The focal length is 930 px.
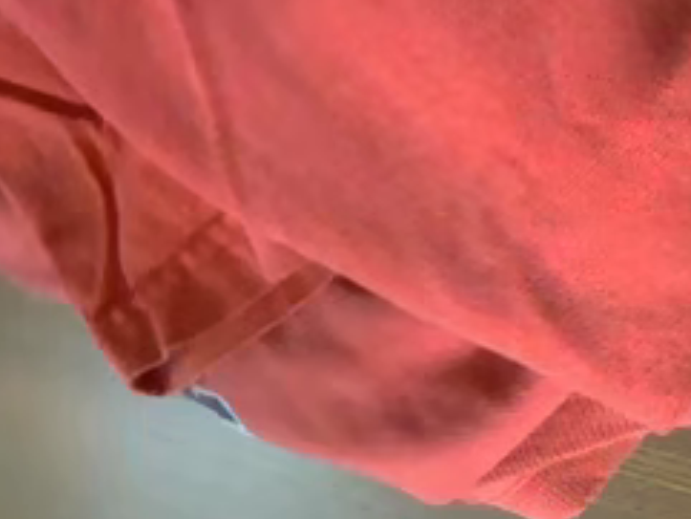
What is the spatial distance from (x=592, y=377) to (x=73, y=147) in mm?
132

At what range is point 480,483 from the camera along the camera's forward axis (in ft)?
0.609

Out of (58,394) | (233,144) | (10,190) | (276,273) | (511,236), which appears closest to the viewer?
(511,236)

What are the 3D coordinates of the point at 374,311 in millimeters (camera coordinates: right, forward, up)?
(6, 182, -10)

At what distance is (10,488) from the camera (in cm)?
43.5

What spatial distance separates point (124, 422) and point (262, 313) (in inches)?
6.59

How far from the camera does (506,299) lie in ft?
0.478

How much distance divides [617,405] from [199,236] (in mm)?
97

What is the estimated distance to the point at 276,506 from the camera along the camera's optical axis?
314 millimetres

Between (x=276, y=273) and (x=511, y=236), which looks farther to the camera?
(x=276, y=273)

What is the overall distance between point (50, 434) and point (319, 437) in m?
0.216

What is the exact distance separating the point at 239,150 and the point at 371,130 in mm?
27

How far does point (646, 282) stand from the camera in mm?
135

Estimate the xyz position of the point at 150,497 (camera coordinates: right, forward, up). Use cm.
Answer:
(-7.2, 36.2, -9.1)

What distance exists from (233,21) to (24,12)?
4.9 centimetres

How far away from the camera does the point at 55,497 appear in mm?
413

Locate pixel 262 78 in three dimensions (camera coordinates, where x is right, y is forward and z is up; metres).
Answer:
(-0.012, 0.152, 0.027)

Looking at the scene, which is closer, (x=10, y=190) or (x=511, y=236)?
(x=511, y=236)

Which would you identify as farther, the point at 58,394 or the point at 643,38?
the point at 58,394

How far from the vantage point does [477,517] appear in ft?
0.839

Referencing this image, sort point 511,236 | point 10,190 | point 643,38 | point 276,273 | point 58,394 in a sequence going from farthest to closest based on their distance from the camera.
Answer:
1. point 58,394
2. point 10,190
3. point 276,273
4. point 511,236
5. point 643,38

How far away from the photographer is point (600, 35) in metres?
0.120

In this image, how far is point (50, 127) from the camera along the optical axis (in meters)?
0.226
